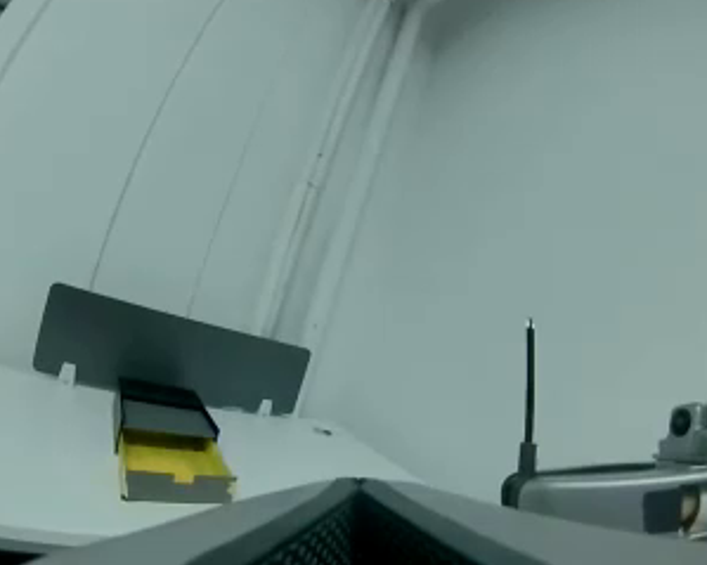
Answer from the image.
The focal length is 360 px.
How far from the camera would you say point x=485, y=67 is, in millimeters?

1433mm.

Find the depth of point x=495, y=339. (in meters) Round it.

1.02m.

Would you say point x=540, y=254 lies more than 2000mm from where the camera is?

Nope.

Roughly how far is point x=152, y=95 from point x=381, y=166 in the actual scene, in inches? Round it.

36in.

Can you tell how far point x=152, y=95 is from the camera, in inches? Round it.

37in.

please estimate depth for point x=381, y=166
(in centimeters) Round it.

150cm.

